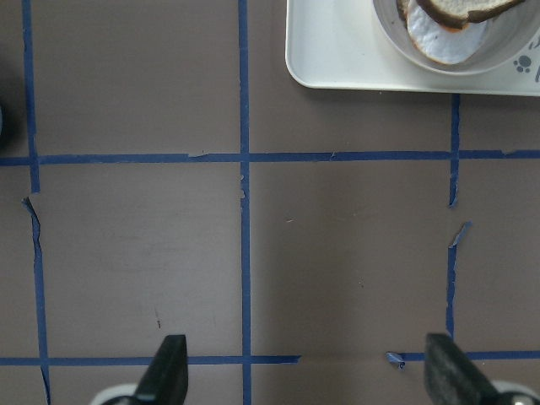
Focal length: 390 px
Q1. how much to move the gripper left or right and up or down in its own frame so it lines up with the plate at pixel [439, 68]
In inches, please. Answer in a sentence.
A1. Aligning the claw with the plate at pixel [439, 68] in the tool frame takes 6.8 in right and 6.9 in up.

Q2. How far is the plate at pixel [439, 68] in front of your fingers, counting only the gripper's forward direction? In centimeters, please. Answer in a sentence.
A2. The plate at pixel [439, 68] lies ahead of the gripper tips, along the gripper axis, by 30.0 cm.

